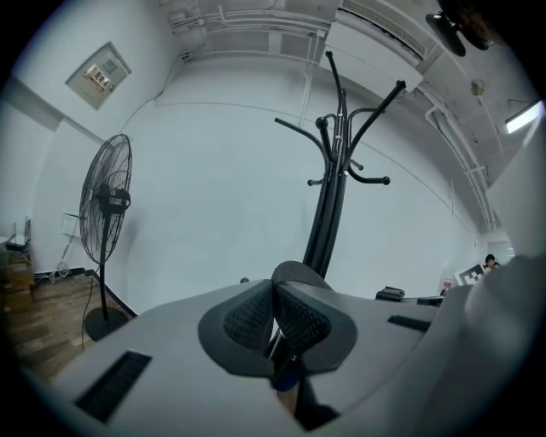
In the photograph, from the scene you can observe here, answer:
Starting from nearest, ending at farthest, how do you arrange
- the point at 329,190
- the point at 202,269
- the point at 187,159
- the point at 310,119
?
1. the point at 329,190
2. the point at 202,269
3. the point at 187,159
4. the point at 310,119

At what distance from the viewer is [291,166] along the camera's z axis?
90.7cm

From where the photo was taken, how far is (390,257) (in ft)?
2.862

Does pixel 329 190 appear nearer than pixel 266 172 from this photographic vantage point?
Yes

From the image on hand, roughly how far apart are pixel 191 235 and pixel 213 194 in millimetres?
329

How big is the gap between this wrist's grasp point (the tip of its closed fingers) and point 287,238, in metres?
0.736

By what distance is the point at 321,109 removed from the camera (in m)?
1.018

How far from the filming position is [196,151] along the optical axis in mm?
889

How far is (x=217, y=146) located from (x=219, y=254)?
81.8 centimetres

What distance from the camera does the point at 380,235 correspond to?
0.889 m

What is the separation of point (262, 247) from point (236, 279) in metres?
0.271

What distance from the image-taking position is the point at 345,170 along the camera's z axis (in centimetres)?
26.9

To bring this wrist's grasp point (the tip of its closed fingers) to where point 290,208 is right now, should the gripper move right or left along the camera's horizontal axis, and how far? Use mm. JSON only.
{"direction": "right", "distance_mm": 108}

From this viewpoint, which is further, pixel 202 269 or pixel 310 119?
pixel 310 119

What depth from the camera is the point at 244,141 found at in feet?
3.010

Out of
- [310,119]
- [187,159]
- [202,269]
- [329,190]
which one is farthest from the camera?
[310,119]

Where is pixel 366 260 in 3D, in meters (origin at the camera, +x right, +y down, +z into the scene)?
(0.729, 0.340, 0.857)

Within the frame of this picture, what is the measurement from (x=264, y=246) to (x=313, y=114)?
124.6 centimetres

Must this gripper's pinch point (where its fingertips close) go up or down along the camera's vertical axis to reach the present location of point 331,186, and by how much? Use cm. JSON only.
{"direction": "up", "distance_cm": 12.2}

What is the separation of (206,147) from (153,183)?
21.22 inches

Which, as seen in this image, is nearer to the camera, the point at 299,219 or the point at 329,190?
the point at 329,190

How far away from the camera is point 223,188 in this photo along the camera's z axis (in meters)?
0.856

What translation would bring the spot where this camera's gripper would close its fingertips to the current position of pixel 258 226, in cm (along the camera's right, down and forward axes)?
(-10.1, 0.7, 72.4)

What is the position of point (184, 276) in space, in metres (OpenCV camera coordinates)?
(-0.624, 0.415, 0.763)

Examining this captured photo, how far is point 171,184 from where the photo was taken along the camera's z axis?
0.842m

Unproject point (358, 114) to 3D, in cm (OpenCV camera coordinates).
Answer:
(93.9, -112.8, 104.3)

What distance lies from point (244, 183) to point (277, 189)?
0.773 feet
